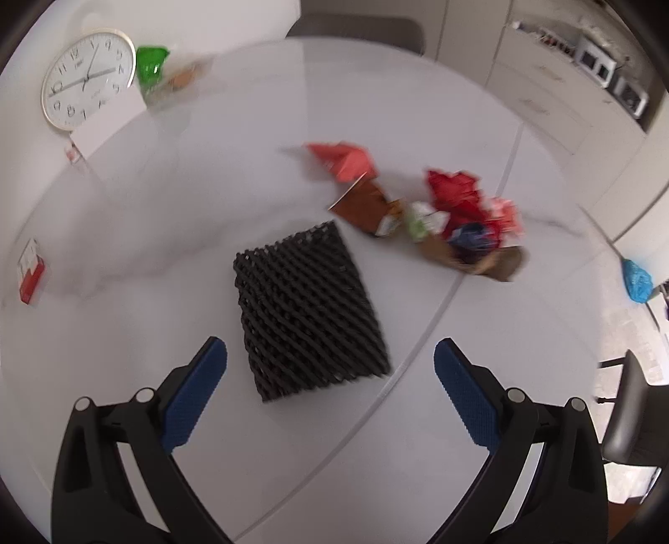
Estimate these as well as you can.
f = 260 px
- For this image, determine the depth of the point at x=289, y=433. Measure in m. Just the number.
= 0.158
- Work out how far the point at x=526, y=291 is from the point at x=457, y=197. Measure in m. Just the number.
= 0.120
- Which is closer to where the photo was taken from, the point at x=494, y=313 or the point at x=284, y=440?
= point at x=284, y=440
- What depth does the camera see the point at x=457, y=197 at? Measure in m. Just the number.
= 0.197
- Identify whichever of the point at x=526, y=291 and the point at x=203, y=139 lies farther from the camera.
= point at x=203, y=139
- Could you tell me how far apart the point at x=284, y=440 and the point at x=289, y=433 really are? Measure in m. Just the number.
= 0.007
